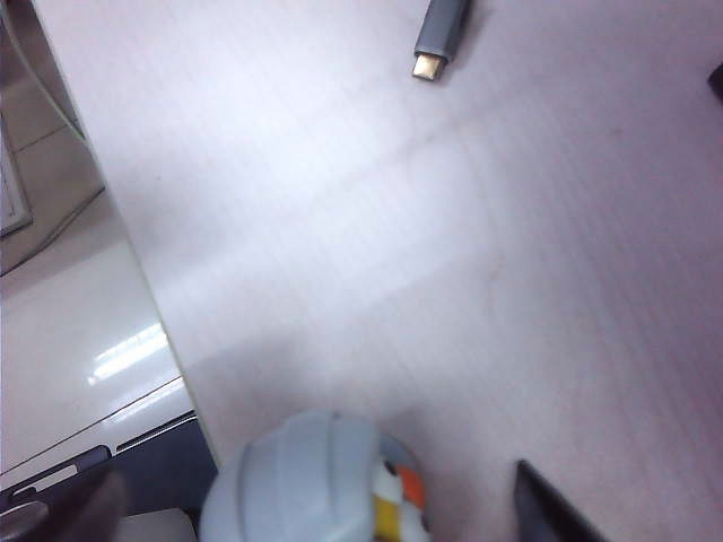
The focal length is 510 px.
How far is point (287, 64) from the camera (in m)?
0.169
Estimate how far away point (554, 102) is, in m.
0.154
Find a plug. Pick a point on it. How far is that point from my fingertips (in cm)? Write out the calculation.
Where the fingertips would meet: pixel (320, 469), depth ≈ 9.6 cm
Plug: pixel (434, 45), depth ≈ 15.8 cm
Forward = object depth - fingertip depth = 15.8 - 9.6 = 6.2 cm
Right of the fingertips ≈ 2.9 cm
Down from the fingertips ≈ -10.6 cm
Straight-line distance = √(forward² + right² + down²) = √(6.2² + 2.9² + (-10.6)²) = 12.6 cm
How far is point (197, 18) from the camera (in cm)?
17.9
